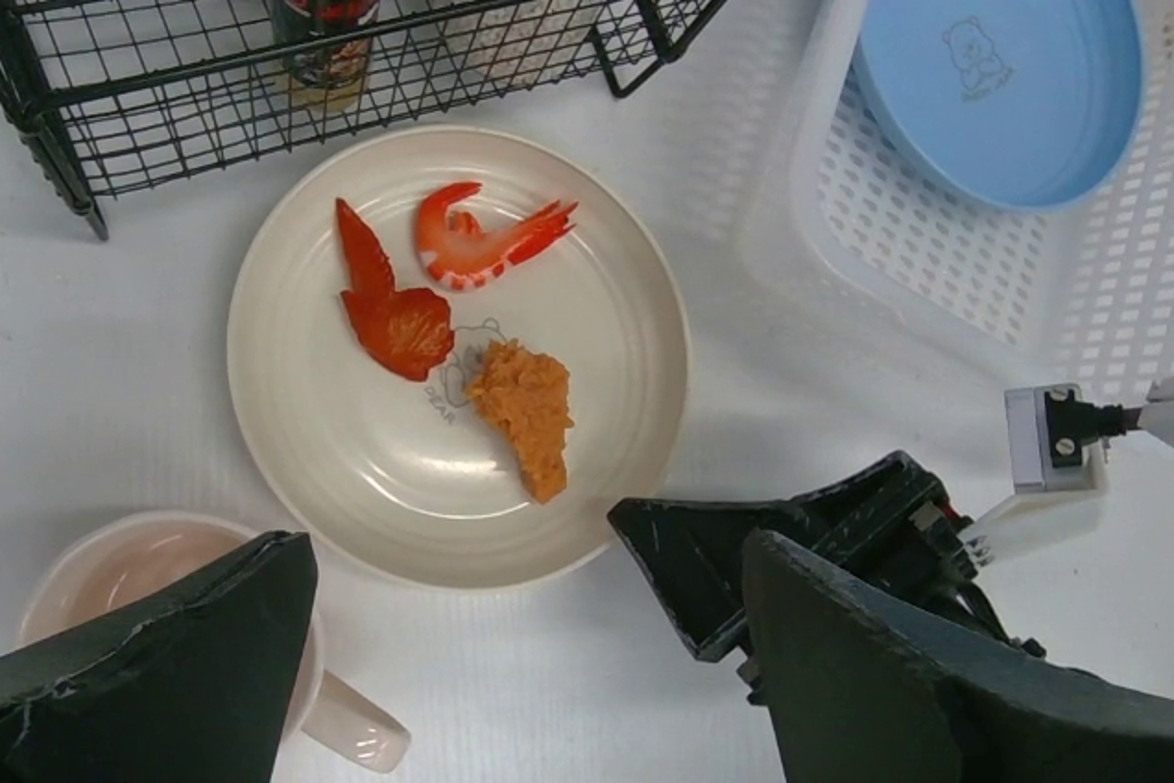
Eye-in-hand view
- What does the cream plate near (388, 469) measure across?
A: 348 millimetres
B: 1058 millimetres
C: 200 millimetres
D: 607 millimetres
- C: 200 millimetres
- How far off is the mug near (340, 719) from the cream plate near (388, 469)?
A: 106 millimetres
B: 180 millimetres
- A: 106 millimetres
- Which sits closer to the camera, the cream plate near (388, 469) or the mug, in this frame?
A: the cream plate
B: the mug
- B: the mug
